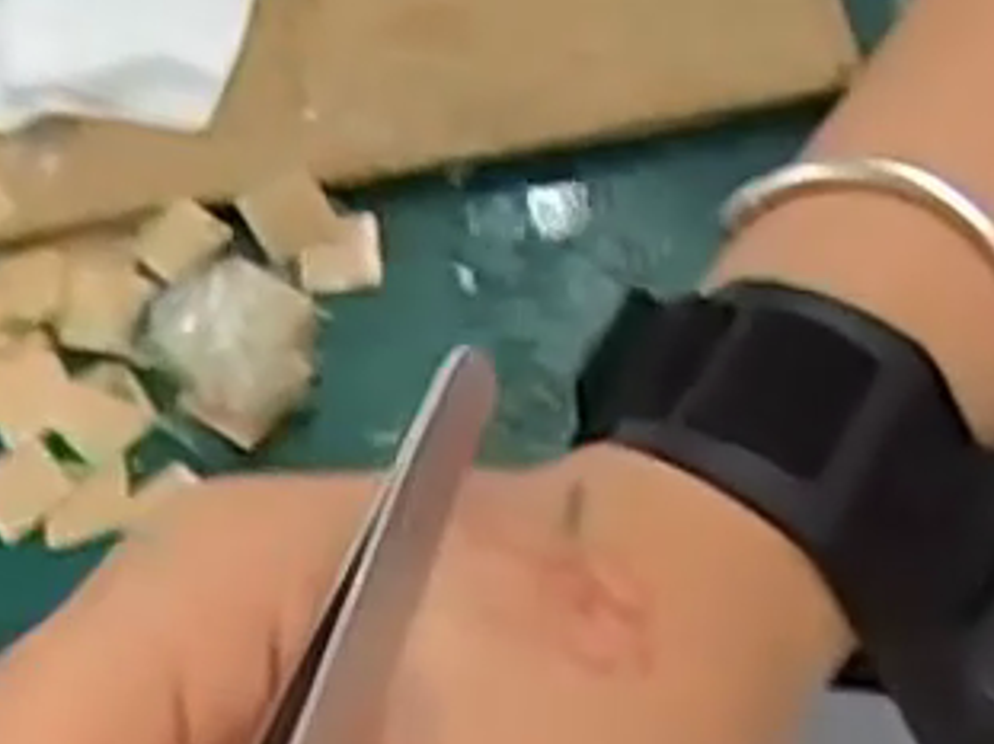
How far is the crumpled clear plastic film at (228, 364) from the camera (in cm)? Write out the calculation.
Opposite edges: (170, 284), (298, 411)
Actual size ≈ 3.3 cm
Apparent size = √((298 - 170)² + (411 - 284)²) = 180 px
Focal length ≈ 1830 px
Depth = focal length × actual size / apparent size = 1830 × 3.3 / 180 = 33.5 cm
